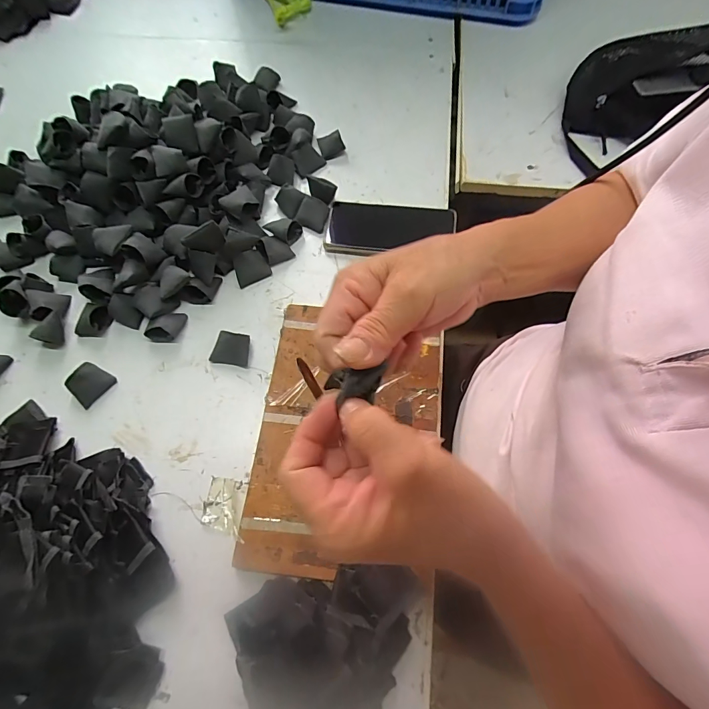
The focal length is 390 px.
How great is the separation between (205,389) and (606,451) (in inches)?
14.76

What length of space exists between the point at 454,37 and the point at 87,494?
839 millimetres

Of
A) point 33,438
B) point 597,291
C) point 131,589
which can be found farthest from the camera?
point 33,438

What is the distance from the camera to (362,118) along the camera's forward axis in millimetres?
585

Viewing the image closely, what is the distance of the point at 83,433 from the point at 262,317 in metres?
0.224

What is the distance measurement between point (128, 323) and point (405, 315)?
0.392 meters

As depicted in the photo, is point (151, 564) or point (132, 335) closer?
point (151, 564)

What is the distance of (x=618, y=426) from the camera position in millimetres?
198

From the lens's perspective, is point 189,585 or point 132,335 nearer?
point 189,585

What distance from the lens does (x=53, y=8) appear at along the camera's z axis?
70.4 cm

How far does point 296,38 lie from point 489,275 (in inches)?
26.95

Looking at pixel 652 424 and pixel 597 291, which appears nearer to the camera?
pixel 652 424

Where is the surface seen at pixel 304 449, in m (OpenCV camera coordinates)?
(-0.023, 0.045, 0.182)

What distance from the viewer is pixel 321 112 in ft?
1.883

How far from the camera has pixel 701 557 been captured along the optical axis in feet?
0.490

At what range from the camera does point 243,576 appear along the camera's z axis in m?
0.358

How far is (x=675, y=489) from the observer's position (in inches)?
6.48

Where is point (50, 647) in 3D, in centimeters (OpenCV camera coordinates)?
(-24.1, 23.2, 30.9)

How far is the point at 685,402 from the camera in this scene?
172mm

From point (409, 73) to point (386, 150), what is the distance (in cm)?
17.2

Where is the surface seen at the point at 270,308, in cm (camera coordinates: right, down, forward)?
(-10.1, -5.5, 46.7)

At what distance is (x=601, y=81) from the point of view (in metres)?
0.556

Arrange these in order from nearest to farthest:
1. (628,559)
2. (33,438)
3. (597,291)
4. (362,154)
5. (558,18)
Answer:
(628,559) → (597,291) → (33,438) → (362,154) → (558,18)
